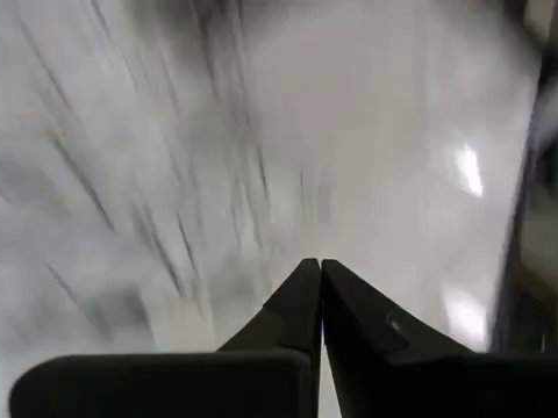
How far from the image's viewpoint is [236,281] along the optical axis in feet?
0.808

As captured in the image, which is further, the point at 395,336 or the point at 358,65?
the point at 358,65

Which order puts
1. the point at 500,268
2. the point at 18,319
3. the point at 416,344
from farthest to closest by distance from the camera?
the point at 500,268 → the point at 18,319 → the point at 416,344

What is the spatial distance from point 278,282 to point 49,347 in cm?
13.7

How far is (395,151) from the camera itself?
346 millimetres

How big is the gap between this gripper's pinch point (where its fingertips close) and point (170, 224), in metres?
0.151

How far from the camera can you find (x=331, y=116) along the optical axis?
0.322 meters

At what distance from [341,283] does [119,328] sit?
16.7cm

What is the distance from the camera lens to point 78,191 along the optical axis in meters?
0.215

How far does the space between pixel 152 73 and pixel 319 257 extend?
17.2 cm

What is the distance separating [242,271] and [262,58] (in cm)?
17.1

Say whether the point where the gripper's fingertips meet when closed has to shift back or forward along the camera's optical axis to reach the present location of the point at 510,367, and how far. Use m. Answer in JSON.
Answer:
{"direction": "back", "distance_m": 0.075}

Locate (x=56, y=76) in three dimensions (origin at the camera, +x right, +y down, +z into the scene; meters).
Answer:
(-0.131, -0.079, 0.223)

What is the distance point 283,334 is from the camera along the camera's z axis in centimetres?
6.3

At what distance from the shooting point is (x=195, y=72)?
270 mm

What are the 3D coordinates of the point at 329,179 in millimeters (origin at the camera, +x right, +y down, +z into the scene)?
(41, -24, 303)

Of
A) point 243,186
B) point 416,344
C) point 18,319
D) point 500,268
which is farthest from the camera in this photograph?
point 500,268

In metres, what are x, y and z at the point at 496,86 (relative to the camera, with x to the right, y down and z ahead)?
(0.266, -0.150, 0.453)

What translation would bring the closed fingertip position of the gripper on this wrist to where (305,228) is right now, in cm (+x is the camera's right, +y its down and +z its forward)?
(0.8, -0.6, 17.2)

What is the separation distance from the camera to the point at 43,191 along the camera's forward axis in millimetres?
206

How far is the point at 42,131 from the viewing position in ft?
0.694

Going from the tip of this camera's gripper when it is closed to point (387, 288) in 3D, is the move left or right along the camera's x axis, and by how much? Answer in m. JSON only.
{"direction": "right", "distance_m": 0.076}

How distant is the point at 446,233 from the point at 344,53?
0.635 ft

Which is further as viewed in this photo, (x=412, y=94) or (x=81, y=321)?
(x=412, y=94)

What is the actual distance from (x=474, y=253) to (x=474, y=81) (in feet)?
0.687

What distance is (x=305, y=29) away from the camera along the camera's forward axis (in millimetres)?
334

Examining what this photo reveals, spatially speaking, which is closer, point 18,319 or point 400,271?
point 18,319
